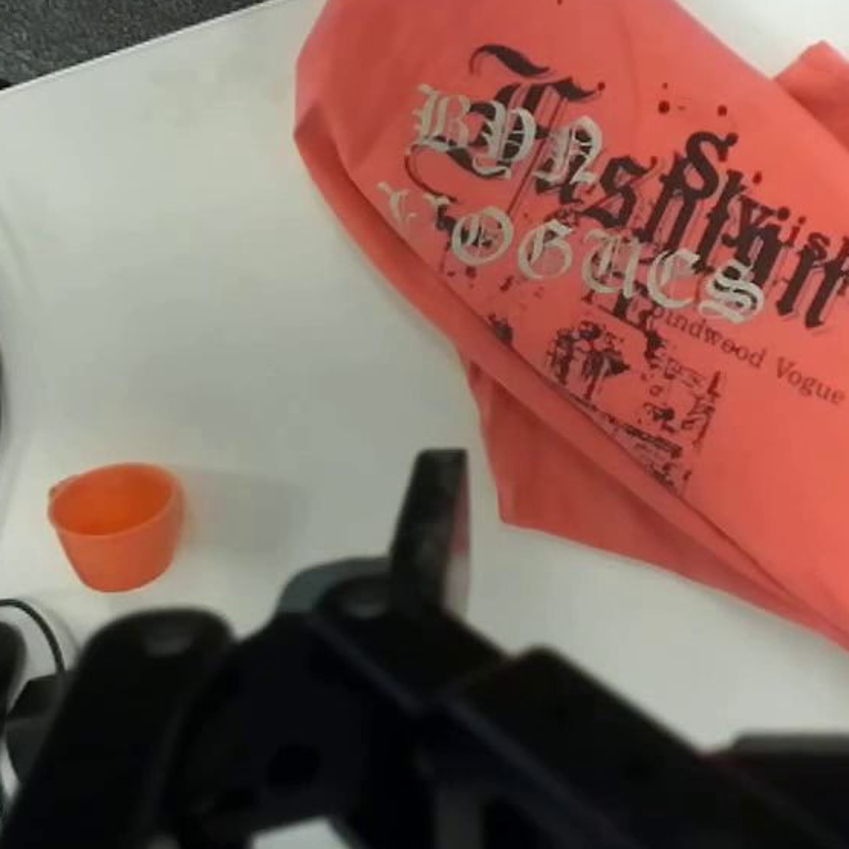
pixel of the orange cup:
(117, 528)
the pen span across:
not in frame
